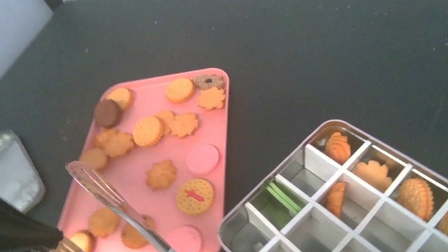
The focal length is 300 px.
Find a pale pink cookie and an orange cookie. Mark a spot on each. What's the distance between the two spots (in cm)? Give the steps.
Pale pink cookie: at (203, 158), depth ≈ 39.0 cm
Orange cookie: at (194, 199), depth ≈ 35.8 cm
Gap across the image ≈ 5.1 cm
Depth gap = 39.0 - 35.8 = 3.2 cm
Distance = √(gap across the image² + depth gap²) = √(5.1² + 3.2²) = 6.0 cm
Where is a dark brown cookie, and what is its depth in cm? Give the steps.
Position in the image: (108, 110)
Edge pixels: (93, 113), (121, 113)
Size in the image = 121 - 93 = 28 px
Actual size ≈ 4.5 cm
Distance = focal length · actual size / size in the image = 300 · 4.5 / 28 = 48.2 cm
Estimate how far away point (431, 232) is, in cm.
24.5
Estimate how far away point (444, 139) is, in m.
0.333
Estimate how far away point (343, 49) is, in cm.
43.9
